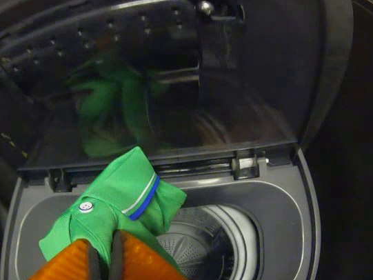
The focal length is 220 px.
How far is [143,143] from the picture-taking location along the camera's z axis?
23.9 centimetres

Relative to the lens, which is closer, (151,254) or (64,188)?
(151,254)

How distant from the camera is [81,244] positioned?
0.104 m

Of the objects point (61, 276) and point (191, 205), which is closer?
point (61, 276)

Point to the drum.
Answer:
[210,248]

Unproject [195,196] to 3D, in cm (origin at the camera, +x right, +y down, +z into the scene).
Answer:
(1.5, 8.2, 28.2)

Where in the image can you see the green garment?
[120,199]

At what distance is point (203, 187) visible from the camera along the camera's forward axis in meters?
0.266

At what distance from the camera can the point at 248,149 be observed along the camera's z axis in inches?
10.26

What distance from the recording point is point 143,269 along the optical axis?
0.092 m

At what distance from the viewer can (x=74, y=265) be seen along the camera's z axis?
0.275 feet

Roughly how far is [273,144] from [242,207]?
0.358 ft

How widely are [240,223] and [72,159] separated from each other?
246 mm

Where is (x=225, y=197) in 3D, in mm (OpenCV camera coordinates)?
(57, 84, 287)

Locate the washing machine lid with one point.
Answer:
[141,61]

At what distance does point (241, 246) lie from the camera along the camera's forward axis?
0.871 feet

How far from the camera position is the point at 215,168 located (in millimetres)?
278

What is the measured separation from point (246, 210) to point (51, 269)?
0.265 metres

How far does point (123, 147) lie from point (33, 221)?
7.20 inches
